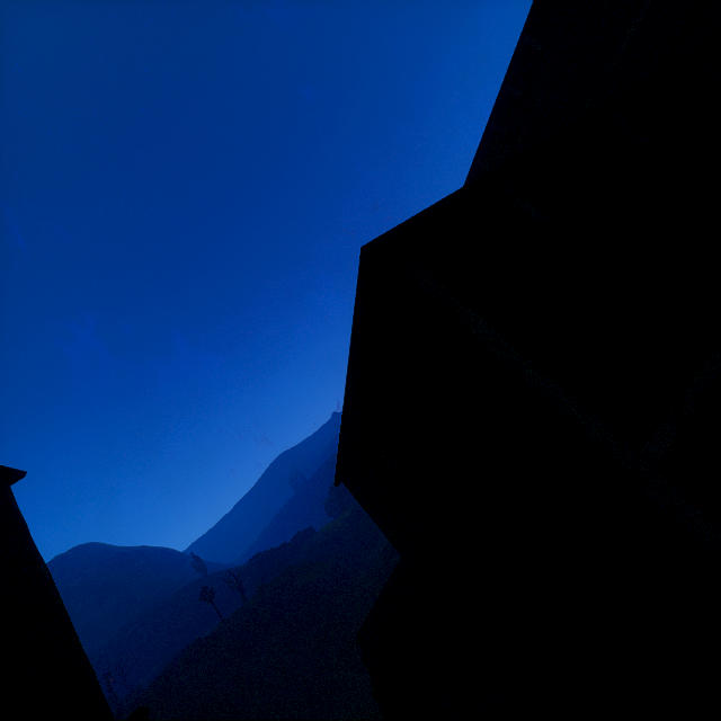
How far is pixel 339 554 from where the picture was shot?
40.0m

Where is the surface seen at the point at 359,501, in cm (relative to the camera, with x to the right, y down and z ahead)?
(-2, 440, 1121)

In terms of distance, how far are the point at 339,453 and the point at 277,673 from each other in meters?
21.6

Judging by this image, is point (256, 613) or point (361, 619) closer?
point (361, 619)

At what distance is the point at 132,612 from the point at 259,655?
143ft

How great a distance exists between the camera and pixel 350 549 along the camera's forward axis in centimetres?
4066

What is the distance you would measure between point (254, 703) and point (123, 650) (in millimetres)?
35709

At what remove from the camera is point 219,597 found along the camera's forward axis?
48.3 meters

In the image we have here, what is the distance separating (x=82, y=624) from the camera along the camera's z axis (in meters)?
51.2

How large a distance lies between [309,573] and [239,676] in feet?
37.7

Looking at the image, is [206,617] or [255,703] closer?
[255,703]

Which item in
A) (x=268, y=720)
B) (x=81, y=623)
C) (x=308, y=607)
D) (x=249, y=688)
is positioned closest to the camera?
(x=268, y=720)

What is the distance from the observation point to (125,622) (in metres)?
50.8

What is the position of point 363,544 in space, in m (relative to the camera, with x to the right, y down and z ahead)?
(0.32, 20.77, 40.66)

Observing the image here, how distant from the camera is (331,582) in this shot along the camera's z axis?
98.8 feet

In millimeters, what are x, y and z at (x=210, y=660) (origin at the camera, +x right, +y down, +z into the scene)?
(-9563, 19090, 22922)

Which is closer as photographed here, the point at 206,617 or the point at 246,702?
the point at 246,702

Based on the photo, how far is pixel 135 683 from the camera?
3669 centimetres

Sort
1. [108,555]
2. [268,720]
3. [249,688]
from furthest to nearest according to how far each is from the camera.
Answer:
[108,555] > [249,688] > [268,720]

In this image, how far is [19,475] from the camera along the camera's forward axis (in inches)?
291

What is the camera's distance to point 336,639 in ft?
73.9

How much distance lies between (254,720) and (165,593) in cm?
4824

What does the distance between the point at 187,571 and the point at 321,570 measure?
49.2 metres
